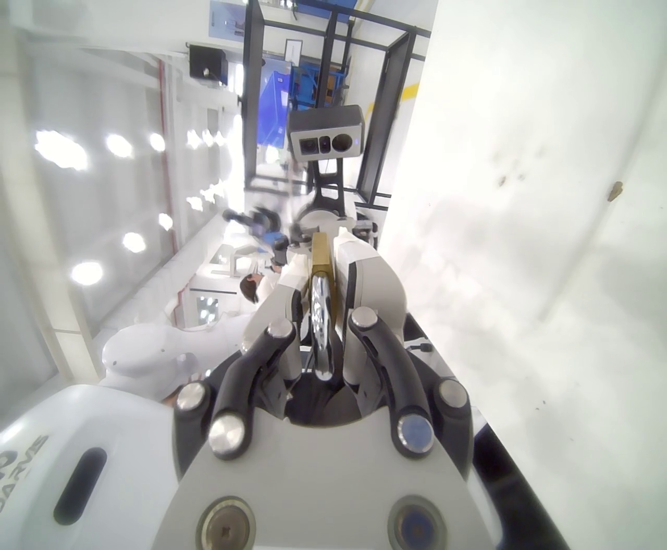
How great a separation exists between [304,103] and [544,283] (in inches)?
158.45

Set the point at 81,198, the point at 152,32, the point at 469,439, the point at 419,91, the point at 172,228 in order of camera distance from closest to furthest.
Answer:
the point at 469,439 → the point at 419,91 → the point at 152,32 → the point at 81,198 → the point at 172,228

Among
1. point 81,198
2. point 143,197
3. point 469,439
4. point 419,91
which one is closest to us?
point 469,439

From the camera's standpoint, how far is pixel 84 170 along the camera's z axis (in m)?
3.475

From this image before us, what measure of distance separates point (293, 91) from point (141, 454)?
4157 mm

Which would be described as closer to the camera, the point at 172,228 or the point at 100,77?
the point at 100,77

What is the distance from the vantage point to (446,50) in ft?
1.268

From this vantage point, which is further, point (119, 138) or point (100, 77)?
point (119, 138)

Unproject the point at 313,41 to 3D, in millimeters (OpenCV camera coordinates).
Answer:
(-200, -3007, 3185)

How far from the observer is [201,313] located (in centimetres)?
512.8

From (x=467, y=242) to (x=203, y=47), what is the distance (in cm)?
464.8

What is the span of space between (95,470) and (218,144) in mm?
5840

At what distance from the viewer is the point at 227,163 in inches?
203.70

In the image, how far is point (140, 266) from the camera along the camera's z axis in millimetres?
4648

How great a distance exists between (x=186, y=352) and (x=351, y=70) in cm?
395.9

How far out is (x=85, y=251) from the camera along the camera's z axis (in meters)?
3.726

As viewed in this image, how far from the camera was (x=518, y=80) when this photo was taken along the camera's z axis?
0.253 m

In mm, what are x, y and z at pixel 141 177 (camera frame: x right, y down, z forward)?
(-3297, -1593, 4302)

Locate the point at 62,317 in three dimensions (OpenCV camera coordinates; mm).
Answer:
(-3946, 749, 3492)

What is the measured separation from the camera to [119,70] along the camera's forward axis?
3.525 meters

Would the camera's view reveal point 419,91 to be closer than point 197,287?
Yes

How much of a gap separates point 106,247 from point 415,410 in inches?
213.34

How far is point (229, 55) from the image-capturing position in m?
3.453
